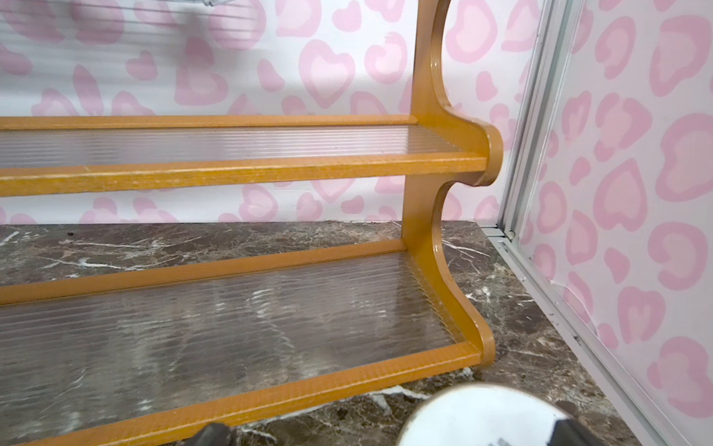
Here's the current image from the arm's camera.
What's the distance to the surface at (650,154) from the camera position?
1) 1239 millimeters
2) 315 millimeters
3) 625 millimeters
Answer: 2)
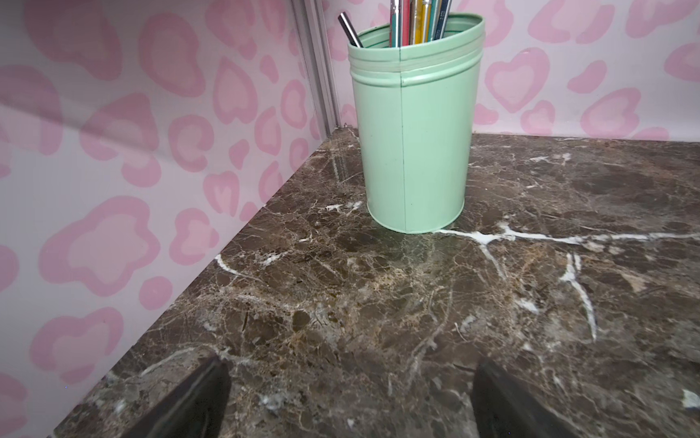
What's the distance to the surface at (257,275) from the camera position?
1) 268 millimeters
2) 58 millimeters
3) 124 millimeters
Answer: 1)
